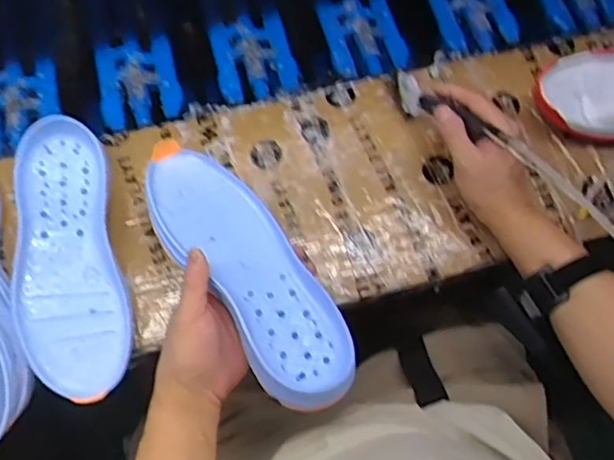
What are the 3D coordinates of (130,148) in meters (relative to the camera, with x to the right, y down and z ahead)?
(-0.185, -0.085, 0.608)

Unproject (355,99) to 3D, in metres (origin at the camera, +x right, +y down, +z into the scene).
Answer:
(0.052, -0.140, 0.625)

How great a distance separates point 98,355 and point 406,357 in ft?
1.023

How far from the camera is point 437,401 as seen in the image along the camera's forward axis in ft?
1.844

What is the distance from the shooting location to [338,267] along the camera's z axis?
0.565m

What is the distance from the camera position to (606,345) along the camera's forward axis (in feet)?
1.509

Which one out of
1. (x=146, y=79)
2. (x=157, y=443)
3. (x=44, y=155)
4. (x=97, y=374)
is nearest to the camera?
(x=157, y=443)

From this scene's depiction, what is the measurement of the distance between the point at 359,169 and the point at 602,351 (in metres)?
0.278

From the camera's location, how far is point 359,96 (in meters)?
0.627

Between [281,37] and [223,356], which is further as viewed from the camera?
[281,37]

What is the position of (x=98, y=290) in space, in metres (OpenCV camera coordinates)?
(-0.195, 0.056, 0.543)

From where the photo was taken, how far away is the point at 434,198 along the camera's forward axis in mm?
588

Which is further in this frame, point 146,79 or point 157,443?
point 146,79

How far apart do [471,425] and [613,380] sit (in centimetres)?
13.1

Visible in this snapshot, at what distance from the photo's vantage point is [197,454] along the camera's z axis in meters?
0.467

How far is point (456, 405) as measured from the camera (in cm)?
55.0

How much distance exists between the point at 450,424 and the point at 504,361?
129mm

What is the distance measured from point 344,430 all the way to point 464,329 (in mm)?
215

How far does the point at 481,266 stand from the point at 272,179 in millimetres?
225

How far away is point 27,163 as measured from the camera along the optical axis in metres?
0.551

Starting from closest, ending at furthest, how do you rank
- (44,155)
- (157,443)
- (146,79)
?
(157,443), (44,155), (146,79)

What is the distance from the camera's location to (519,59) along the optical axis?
24.75 inches

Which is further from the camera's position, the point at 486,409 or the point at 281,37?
the point at 281,37
